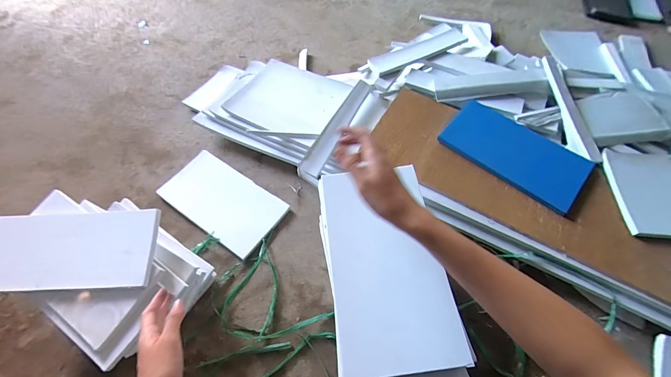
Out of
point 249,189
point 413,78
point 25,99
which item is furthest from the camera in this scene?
point 25,99

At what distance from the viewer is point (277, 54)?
0.98 metres

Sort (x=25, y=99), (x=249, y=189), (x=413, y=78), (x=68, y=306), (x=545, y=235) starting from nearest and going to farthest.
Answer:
(x=68, y=306) → (x=545, y=235) → (x=249, y=189) → (x=413, y=78) → (x=25, y=99)

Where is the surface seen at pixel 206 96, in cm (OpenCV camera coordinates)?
(-37.5, -26.6, 87.1)

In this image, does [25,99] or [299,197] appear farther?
[25,99]

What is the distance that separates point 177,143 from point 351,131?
0.63 metres

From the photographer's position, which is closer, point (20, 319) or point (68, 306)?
point (68, 306)

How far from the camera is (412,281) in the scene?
38.6 centimetres

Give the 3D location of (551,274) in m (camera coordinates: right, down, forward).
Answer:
(0.413, 0.165, 0.575)

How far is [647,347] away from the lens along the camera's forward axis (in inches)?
21.03

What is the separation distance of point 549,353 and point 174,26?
1.34m

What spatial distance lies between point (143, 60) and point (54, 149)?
392mm

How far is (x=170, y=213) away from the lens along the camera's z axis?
2.258 feet

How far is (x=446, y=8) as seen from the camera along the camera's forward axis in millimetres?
1119

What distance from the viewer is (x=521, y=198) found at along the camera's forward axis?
1.948 feet

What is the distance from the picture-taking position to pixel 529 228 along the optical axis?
0.58m

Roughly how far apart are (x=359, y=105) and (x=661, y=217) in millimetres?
772

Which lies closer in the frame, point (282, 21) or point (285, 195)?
point (285, 195)

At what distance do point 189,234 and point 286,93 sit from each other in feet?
1.35

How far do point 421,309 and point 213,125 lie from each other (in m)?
0.66

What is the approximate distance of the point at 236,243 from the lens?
2.097 feet

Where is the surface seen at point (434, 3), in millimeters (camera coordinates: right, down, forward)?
(374, -697, 1132)

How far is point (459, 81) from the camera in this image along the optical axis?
2.470ft
